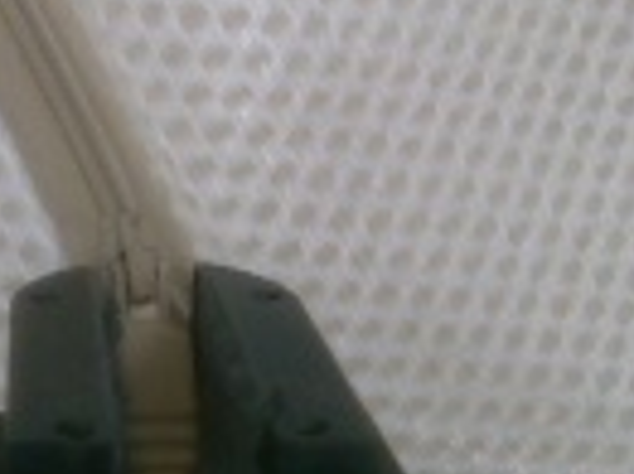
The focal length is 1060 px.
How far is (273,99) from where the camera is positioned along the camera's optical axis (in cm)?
12.1

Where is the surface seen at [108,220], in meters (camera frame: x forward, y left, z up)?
(0.111, 0.022, 0.002)

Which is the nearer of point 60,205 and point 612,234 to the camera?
point 60,205

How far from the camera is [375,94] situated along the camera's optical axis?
0.403 ft

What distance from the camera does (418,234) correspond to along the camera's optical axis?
12.1 cm

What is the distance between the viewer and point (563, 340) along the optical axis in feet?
0.40

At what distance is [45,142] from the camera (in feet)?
0.36

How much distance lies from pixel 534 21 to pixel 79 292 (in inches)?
2.35

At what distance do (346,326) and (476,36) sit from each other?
3.5 centimetres

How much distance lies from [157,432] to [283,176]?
35mm

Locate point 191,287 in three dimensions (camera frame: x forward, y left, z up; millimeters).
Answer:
(108, 13, -5)

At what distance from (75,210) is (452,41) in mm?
45

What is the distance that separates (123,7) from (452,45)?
0.119ft

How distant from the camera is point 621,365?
0.13m

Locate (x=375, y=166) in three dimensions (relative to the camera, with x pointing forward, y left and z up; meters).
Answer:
(0.122, -0.006, 0.008)

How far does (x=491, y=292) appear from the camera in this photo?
0.395 feet

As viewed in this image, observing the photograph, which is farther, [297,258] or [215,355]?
[297,258]

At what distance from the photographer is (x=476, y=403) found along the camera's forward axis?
11.9 cm

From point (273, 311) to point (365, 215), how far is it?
1.11 inches

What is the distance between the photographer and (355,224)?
0.397 feet
